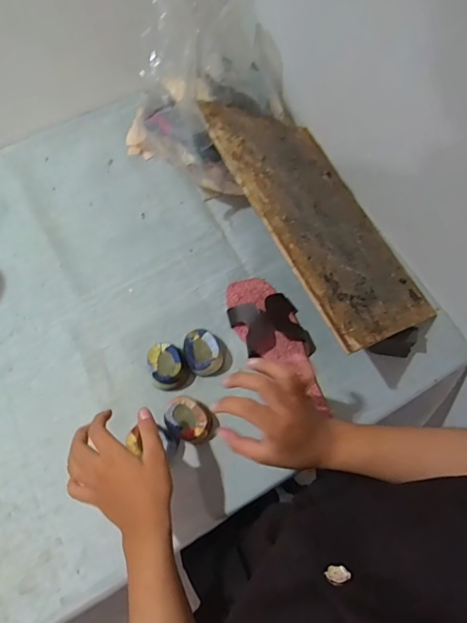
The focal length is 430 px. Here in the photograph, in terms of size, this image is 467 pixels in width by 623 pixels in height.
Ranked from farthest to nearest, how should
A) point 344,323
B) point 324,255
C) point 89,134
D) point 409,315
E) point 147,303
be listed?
point 89,134 → point 147,303 → point 409,315 → point 324,255 → point 344,323

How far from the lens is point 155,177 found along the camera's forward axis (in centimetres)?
70.7

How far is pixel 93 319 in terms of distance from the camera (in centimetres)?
62.8

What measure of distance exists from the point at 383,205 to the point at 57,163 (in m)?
0.53

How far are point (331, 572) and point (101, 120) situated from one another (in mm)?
752

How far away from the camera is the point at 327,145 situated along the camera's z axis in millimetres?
688

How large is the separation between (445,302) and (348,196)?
0.710ft

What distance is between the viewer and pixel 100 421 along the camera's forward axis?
464 mm

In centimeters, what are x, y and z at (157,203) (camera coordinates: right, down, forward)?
(-12.3, -17.4, 69.2)

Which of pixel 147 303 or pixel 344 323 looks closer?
pixel 344 323

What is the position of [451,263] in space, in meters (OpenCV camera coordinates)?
(0.275, -0.060, 0.541)

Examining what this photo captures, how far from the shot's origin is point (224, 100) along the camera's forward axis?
564mm

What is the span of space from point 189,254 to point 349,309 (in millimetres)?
277

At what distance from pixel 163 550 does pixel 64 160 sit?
61.5cm

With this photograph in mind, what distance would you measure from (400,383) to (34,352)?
1.684 ft

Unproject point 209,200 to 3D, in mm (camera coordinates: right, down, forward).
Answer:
(-39, -178, 691)

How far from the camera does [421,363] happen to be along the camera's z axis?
60.1 cm

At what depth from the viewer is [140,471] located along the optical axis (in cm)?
43.6

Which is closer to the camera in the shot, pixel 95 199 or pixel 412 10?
pixel 412 10

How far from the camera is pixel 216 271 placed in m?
0.65

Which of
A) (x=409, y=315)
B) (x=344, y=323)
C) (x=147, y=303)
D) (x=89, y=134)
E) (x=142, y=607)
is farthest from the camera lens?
(x=89, y=134)

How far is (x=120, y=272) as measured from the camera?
0.65m

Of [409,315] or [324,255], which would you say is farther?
[409,315]
